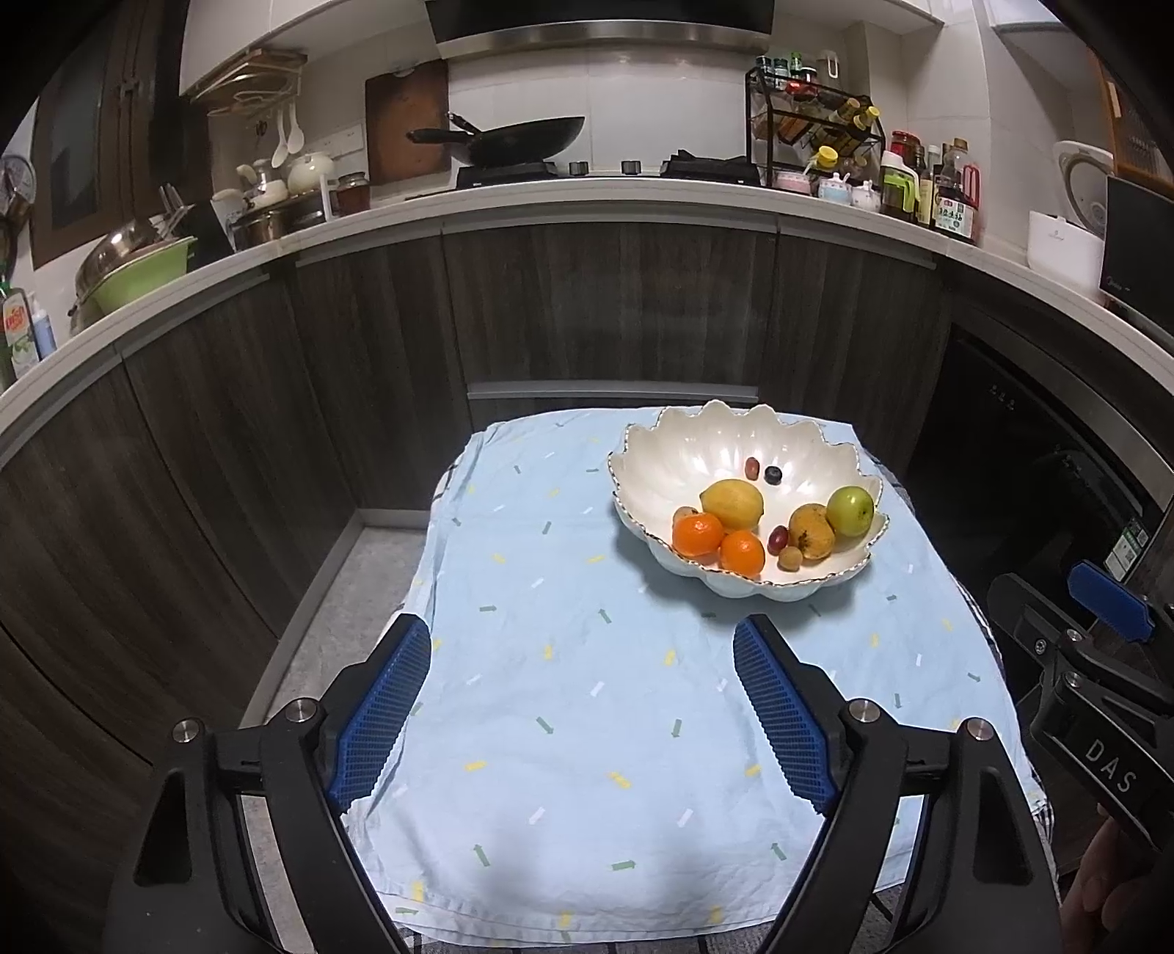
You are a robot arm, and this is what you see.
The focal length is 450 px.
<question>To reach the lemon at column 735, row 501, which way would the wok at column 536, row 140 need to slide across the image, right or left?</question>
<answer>right</answer>
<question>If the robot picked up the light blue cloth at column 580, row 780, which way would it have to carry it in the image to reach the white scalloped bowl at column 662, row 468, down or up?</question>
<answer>up</answer>
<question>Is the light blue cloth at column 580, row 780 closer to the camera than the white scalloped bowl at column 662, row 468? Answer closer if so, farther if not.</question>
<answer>closer</answer>
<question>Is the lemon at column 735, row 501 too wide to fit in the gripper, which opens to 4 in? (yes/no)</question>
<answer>no</answer>
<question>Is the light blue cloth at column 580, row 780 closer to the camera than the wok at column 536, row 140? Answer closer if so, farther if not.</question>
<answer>closer</answer>
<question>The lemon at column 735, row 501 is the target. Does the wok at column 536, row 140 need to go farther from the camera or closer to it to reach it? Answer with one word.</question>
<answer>closer</answer>
